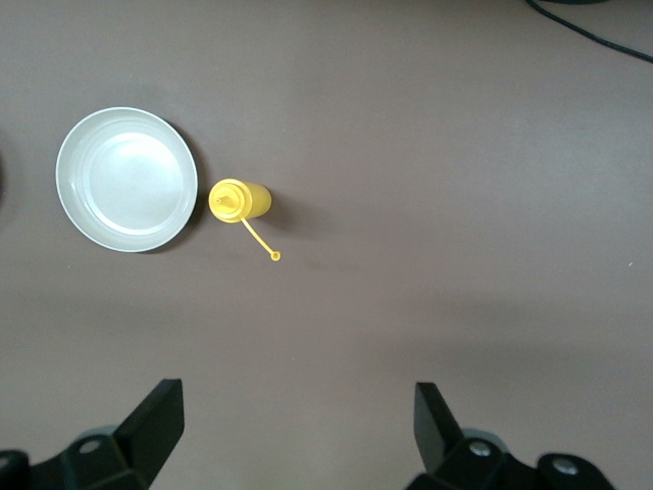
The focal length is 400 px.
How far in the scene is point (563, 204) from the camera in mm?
560

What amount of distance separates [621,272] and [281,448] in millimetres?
578

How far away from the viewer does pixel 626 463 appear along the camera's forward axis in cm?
60.8

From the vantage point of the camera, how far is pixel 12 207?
57.9 centimetres

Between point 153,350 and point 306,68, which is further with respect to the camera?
point 153,350

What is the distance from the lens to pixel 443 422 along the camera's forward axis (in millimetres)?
118

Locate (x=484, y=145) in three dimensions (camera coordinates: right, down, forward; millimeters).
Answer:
(218, -142, 551)

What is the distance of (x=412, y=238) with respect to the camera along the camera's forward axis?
57.0cm

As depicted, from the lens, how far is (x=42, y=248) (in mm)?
587

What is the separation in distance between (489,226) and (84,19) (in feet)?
2.091

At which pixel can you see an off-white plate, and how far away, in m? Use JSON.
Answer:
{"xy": [127, 180], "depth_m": 0.563}

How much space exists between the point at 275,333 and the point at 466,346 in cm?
28.7

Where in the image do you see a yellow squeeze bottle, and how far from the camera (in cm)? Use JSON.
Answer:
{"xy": [240, 198], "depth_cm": 41.8}

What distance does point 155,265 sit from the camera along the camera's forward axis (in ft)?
1.921

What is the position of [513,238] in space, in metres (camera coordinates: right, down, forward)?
(0.267, -0.012, 0.568)

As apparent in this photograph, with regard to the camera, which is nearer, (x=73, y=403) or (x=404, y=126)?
(x=404, y=126)

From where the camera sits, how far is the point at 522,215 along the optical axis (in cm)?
56.3

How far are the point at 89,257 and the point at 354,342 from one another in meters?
0.417

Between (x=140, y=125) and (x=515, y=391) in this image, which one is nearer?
(x=140, y=125)
